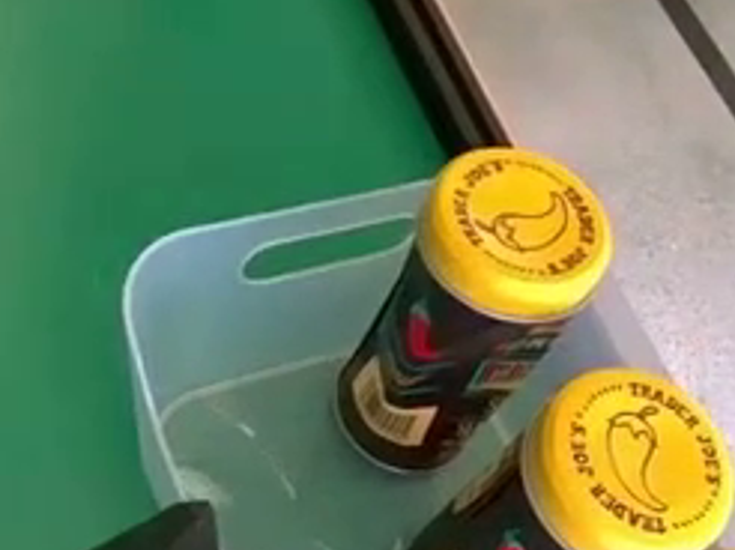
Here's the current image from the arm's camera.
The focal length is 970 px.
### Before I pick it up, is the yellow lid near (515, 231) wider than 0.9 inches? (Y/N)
Y

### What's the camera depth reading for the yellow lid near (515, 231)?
approx. 9.7 inches

